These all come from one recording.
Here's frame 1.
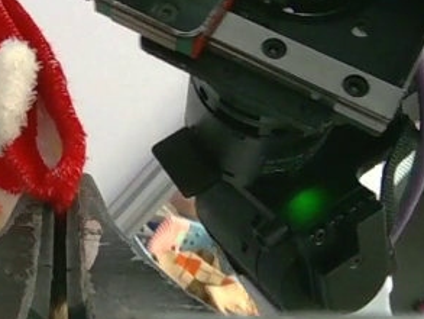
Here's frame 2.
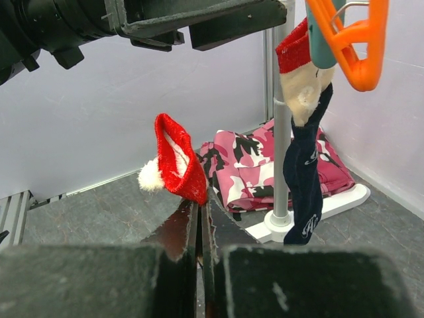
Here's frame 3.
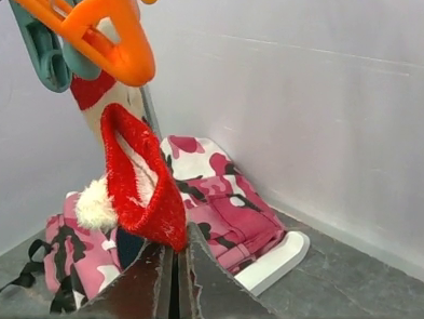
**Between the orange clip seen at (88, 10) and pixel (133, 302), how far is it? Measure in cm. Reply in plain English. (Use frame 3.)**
Around 7.7 cm.

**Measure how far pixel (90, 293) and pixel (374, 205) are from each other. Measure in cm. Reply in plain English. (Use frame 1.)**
19.6 cm

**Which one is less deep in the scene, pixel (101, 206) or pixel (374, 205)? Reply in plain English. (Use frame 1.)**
It's pixel (101, 206).

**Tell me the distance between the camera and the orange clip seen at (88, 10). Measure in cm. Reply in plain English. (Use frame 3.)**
Estimated at 12.0 cm.

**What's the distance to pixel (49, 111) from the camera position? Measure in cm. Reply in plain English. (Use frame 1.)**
It's roughly 13.0 cm from the lens.

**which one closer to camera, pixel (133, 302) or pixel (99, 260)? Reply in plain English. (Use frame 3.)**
Pixel (133, 302) is nearer.

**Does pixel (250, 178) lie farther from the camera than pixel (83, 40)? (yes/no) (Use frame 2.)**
Yes

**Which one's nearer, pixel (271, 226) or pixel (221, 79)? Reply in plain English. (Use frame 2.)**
Pixel (271, 226) sits closer.

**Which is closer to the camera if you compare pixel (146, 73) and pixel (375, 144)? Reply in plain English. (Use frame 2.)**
Looks like pixel (375, 144).

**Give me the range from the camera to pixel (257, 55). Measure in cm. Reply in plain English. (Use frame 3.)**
61.4 cm from the camera.

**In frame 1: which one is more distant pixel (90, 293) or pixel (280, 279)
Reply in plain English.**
Pixel (280, 279), I'd say.

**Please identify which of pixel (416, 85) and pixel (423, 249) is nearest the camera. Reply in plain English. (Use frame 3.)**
Pixel (416, 85) is the nearer one.

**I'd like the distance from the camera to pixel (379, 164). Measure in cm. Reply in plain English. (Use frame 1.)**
Somewhere near 27.8 cm.

